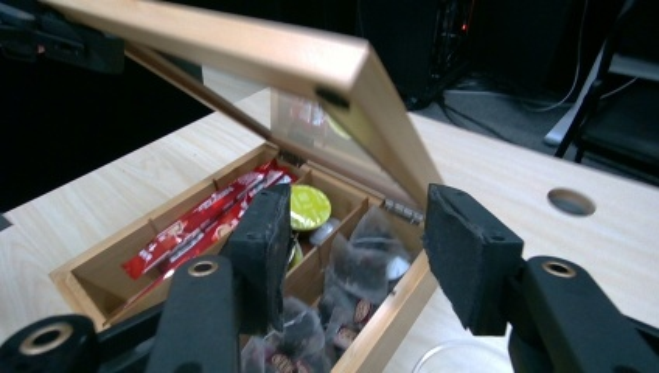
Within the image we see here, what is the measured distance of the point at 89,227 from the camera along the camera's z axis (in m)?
0.40

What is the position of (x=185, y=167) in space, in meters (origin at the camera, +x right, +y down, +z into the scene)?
(-0.206, -0.027, 0.485)

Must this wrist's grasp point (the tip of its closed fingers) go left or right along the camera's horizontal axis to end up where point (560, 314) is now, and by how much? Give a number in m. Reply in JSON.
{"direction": "right", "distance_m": 0.027}

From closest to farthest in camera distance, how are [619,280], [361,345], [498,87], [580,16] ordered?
[361,345] < [619,280] < [580,16] < [498,87]

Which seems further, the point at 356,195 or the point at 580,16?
the point at 580,16

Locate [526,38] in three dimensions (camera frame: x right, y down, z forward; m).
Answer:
(0.907, -0.681, 1.541)

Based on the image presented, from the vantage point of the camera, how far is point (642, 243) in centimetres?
35.1

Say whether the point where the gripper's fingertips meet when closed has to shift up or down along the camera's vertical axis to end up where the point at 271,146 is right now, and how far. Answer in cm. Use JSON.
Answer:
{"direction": "up", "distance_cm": 5.1}

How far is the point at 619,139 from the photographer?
0.87m

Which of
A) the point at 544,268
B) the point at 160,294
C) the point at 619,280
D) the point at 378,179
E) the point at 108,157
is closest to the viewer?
the point at 544,268

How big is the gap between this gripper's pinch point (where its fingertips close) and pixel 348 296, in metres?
0.17

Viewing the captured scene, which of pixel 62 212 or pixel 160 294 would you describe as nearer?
pixel 160 294

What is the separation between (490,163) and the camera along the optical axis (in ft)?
1.52

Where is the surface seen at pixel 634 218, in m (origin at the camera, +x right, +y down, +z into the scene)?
(0.345, 0.036, 0.378)

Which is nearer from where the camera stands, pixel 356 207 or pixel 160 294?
pixel 160 294

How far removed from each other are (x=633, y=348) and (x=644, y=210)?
1.538 feet

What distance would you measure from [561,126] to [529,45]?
1.404ft

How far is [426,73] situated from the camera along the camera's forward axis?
169.2cm

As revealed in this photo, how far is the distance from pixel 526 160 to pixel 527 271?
0.47 m

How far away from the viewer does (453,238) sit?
3.08 inches

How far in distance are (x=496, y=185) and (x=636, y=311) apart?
18.3cm

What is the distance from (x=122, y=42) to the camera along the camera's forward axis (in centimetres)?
20.4

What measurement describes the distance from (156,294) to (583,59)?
2.19 meters

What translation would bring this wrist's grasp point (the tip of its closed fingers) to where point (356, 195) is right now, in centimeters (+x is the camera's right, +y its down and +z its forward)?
(1.7, 0.2, 20.1)

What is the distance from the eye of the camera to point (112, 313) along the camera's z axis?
0.30 meters

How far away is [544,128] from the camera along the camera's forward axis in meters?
1.70

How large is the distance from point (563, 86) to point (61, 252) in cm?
226.3
